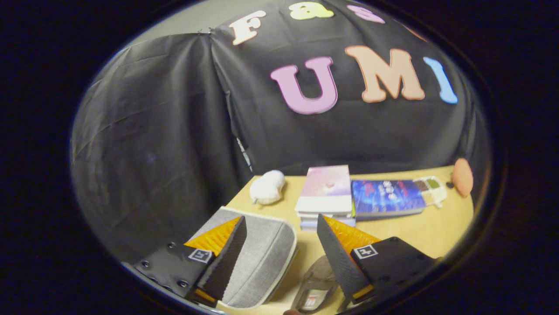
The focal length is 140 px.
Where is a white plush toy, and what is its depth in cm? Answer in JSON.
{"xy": [267, 186], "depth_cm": 57.1}
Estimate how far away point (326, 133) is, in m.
0.75
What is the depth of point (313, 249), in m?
0.33
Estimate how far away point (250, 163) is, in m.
1.07
